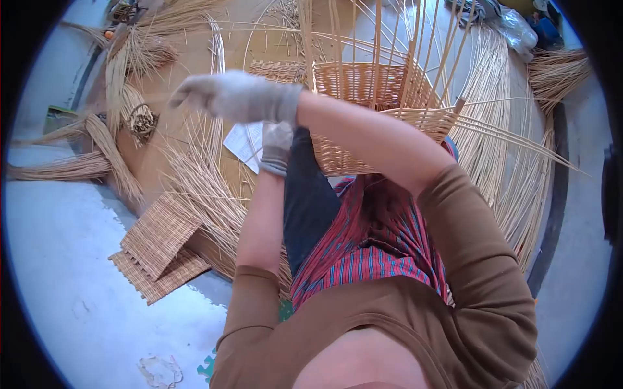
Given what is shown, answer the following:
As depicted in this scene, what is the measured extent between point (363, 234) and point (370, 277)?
6.83 inches

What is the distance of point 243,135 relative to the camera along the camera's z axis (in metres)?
0.860

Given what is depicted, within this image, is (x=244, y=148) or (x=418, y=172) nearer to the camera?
(x=418, y=172)

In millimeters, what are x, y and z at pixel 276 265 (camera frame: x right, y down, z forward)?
(-72, 140, 374)

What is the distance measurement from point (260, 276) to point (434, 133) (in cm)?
46.7

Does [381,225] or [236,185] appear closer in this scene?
[381,225]

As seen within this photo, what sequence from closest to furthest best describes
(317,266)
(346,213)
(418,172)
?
1. (418,172)
2. (317,266)
3. (346,213)

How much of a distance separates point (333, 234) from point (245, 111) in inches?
13.68

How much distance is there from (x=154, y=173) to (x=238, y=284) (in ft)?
3.550

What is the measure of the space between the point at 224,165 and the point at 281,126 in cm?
64.3

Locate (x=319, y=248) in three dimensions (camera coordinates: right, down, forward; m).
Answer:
(0.017, 0.128, 0.459)

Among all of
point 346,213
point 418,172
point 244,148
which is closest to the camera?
point 418,172

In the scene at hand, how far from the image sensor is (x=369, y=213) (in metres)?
0.627

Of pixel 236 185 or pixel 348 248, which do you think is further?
pixel 236 185

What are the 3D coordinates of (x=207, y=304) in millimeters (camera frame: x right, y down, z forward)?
(-444, 467, 669)

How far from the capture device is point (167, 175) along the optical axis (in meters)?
0.888

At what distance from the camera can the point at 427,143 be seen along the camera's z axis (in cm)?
19.5

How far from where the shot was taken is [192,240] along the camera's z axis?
0.913 meters

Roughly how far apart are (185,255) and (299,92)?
1015mm

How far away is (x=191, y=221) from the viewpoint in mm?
818

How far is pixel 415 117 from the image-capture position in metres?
0.339

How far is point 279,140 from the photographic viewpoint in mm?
348

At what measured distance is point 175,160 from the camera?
89.1 centimetres
